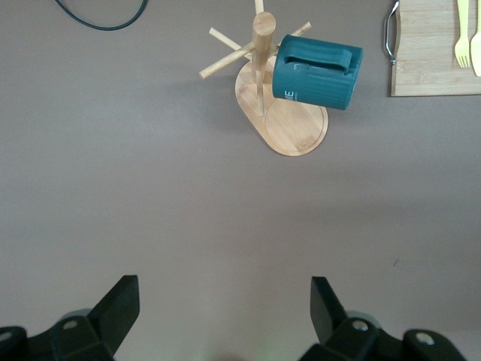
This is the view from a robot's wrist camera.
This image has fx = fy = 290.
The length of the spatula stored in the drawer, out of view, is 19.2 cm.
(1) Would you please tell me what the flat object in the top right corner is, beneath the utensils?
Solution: It is a wooden board with a metal handle.
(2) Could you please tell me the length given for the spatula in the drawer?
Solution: 19.2 cm
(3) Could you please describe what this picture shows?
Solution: A teal mug hangs on a wooden mug tree on a grey surface, with part of a wooden board and yellowish utensils at the top right, a dark cable at the top left, and two black gripper parts at the bottom.
(4) Is the dark teal cup located at 316,71 inside 5 inches of the manipulator's finger tips? Return a boolean.
Solution: false
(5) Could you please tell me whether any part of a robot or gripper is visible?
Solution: Yes, black gripper parts are visible.
